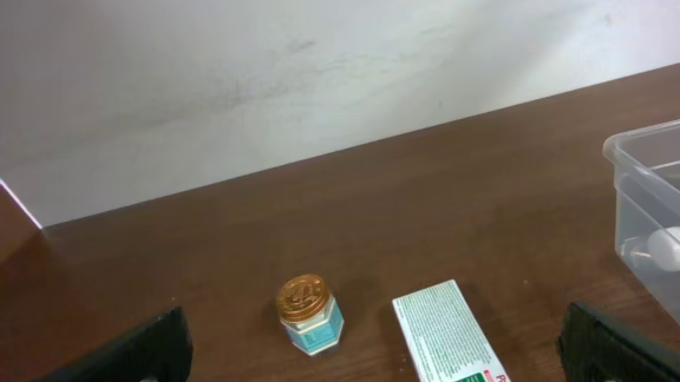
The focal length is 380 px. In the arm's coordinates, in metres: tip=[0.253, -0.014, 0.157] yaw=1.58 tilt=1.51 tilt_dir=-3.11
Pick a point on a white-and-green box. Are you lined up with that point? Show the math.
White-and-green box: at (455, 354)
Where the gripper would land if it went straight down: below the image
Error right in the image ≈ 0.018 m
Error up in the image ≈ 0.088 m
Image right, in the arm's axes = (cos(yaw), sin(yaw)) = (cos(1.58), sin(1.58)) = (-0.009, 1.000)
Image up, in the arm's axes = (-sin(yaw), cos(yaw)) = (-1.000, -0.009)
Move = error right * image right + error up * image up = 0.018 * (-0.009, 1.000) + 0.088 * (-1.000, -0.009) = (-0.088, 0.017) m
Goal = tip + move = (0.253, -0.014) + (-0.088, 0.017) = (0.165, 0.003) m
Length of the move = sqrt((-0.088)^2 + 0.017^2) = 0.090 m
Lined up (within 0.02 m)? 0.090 >= 0.02, so no
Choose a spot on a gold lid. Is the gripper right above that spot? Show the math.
Gold lid: at (309, 313)
Where the gripper would land if it went straight down: below the image
Error right in the image ≈ -0.079 m
Error up in the image ≈ 0.128 m
Image right, in the arm's axes = (cos(yaw), sin(yaw)) = (cos(1.58), sin(1.58)) = (-0.009, 1.000)
Image up, in the arm's axes = (-sin(yaw), cos(yaw)) = (-1.000, -0.009)
Move = error right * image right + error up * image up = -0.079 * (-0.009, 1.000) + 0.128 * (-1.000, -0.009) = (-0.127, -0.080) m
Goal = tip + move = (0.253, -0.014) + (-0.127, -0.080) = (0.126, -0.094) m
Length of the move = sqrt((-0.127)^2 + (-0.080)^2) = 0.150 m
Lined up (within 0.02 m)? 0.150 >= 0.02, so no
